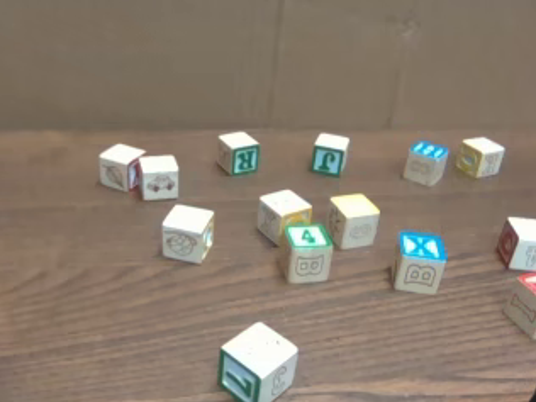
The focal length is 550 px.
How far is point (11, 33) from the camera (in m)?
0.562
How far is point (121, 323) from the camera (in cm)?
34.7
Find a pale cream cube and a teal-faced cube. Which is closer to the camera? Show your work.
Pale cream cube: pixel (190, 221), depth ≈ 39.9 cm
Teal-faced cube: pixel (258, 355), depth ≈ 29.0 cm
Depths: 29.0 < 39.9
Closer: teal-faced cube
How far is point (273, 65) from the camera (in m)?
0.608
